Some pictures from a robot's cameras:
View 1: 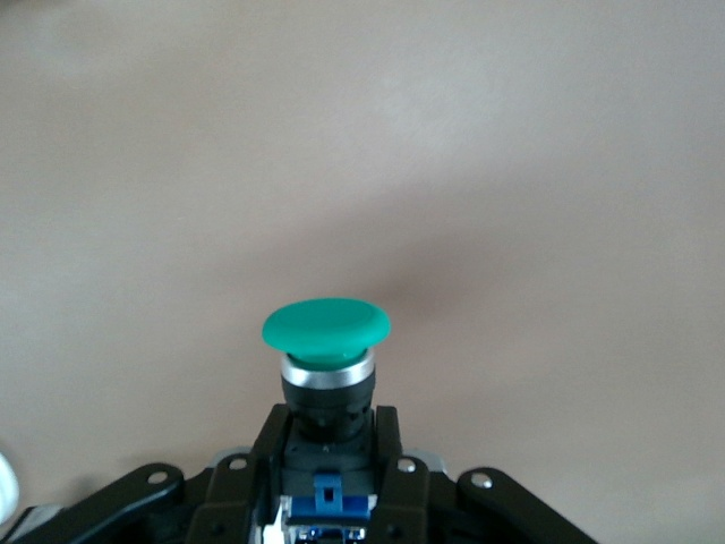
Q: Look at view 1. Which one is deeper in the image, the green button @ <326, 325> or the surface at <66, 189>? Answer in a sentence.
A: From the camera's viewpoint, the farther of the surface at <66, 189> and the green button @ <326, 325> is the surface at <66, 189>.
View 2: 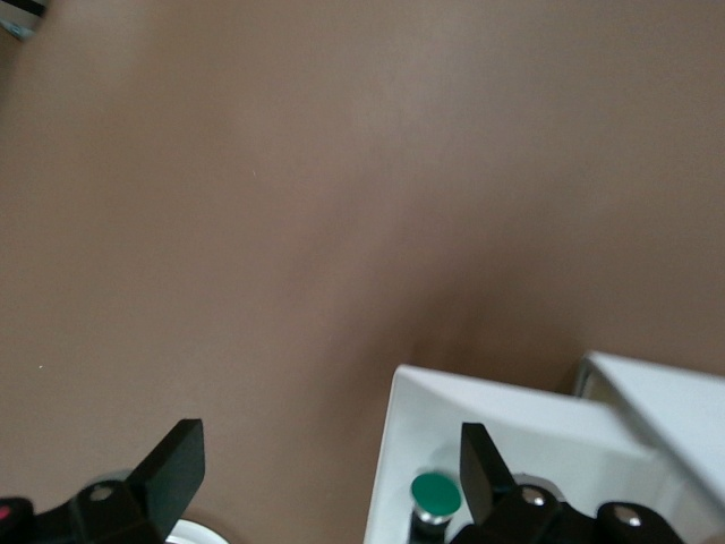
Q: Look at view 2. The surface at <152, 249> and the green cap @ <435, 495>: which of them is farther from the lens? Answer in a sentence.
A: Of the surface at <152, 249> and the green cap @ <435, 495>, the one farther from the camera is the surface at <152, 249>.
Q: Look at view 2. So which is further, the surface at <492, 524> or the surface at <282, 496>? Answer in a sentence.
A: As for the surface at <492, 524> and the surface at <282, 496>, the farther away is the surface at <282, 496>.
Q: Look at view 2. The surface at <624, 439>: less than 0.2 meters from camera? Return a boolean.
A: false
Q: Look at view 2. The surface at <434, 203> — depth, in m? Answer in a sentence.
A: The surface at <434, 203> appears at a camera distance of 0.376 meters.
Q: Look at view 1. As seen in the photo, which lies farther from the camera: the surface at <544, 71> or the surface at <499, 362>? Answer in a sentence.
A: For the surface at <544, 71> versus the surface at <499, 362>, the deeper object is the surface at <499, 362>.
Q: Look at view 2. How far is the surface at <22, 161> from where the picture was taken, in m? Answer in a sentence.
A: The camera is separated from the surface at <22, 161> by 0.419 meters.
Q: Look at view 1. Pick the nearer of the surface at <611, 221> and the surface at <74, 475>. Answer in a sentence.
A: Checking the surface at <611, 221> against the surface at <74, 475>, the one with less depth is the surface at <611, 221>.
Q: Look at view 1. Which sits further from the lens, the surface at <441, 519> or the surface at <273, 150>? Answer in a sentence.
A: Of the surface at <273, 150> and the surface at <441, 519>, the one with the larger depth is the surface at <273, 150>.
